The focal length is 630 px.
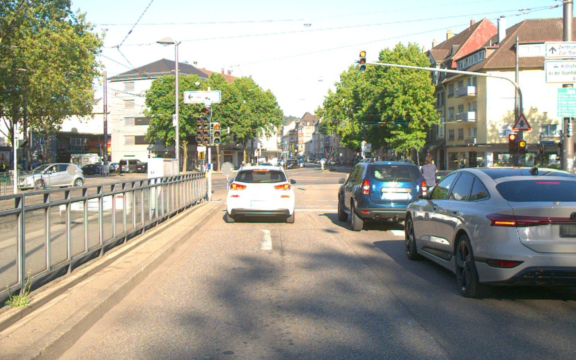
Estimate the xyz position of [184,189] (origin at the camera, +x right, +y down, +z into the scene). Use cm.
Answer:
(-285, 25, 1716)

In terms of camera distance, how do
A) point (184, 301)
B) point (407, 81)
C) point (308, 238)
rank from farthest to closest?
point (407, 81), point (308, 238), point (184, 301)

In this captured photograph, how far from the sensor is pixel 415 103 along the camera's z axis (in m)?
74.5

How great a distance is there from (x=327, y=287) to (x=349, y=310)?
4.27 ft

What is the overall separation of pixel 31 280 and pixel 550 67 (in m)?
21.0

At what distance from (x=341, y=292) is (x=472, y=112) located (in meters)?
66.8

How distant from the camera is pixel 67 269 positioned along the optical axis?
7543 millimetres

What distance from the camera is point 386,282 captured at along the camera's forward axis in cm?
823

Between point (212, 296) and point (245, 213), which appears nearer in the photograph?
point (212, 296)

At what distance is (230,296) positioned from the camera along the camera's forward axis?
742 centimetres

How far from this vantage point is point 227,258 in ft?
33.9

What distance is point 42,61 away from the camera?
1996 inches

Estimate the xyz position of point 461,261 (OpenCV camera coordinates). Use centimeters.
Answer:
(217, 96, 790)

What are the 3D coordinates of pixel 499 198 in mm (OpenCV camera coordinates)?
(2386, 204, 7107)

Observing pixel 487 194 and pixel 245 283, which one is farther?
pixel 245 283

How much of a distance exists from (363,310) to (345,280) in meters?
1.73

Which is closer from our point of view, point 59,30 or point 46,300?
point 46,300

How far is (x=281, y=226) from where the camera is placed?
15.8m

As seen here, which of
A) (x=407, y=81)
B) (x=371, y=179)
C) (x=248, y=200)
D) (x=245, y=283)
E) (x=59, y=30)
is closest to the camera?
(x=245, y=283)

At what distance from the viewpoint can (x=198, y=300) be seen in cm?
716

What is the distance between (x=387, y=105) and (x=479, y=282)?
7045 cm

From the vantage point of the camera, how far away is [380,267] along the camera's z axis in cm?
951

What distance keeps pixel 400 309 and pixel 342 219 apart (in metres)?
10.6
